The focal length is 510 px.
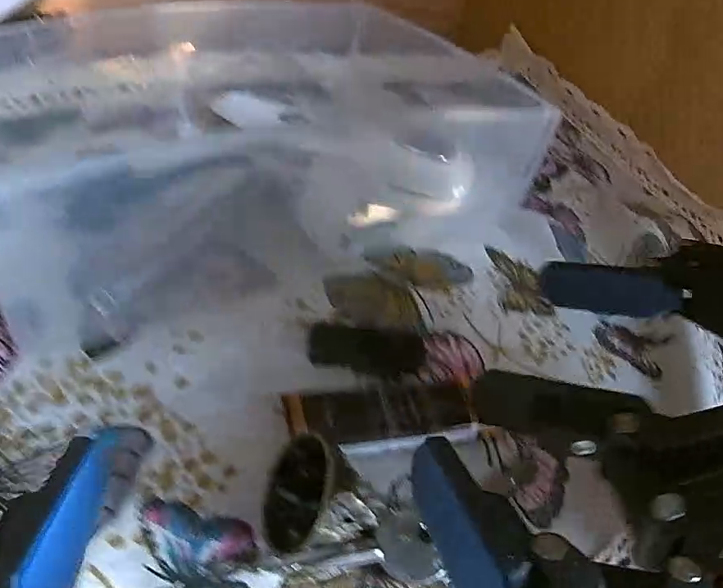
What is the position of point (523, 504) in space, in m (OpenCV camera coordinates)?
(0.057, 0.069, 0.153)

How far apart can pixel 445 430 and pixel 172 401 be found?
0.287ft

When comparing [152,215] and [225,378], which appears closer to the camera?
[152,215]

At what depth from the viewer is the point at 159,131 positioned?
258mm

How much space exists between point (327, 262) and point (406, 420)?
7.8 cm

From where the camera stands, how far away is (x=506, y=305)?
224 mm

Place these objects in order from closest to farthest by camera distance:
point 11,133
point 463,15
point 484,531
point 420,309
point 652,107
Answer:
point 484,531, point 420,309, point 11,133, point 652,107, point 463,15

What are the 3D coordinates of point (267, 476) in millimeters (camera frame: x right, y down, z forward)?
(-26, 53, 139)

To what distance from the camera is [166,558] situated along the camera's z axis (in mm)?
113

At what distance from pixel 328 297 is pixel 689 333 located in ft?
0.618

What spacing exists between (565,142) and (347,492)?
0.392 metres

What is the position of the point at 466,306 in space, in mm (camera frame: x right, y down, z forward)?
(46, 5, 214)

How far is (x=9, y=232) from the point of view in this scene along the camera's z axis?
10.4cm

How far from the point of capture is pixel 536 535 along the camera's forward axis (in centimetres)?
7.9

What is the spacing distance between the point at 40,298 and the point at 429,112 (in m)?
0.144

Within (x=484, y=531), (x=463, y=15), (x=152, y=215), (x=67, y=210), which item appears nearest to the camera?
(x=484, y=531)

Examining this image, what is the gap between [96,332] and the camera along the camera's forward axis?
6.00 inches

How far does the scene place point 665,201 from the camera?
1.205 feet

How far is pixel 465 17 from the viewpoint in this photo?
0.491m

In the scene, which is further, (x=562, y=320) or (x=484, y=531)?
(x=562, y=320)

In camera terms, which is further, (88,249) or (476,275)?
(476,275)

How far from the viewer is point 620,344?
0.749 ft

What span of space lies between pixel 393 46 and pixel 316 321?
0.663 ft
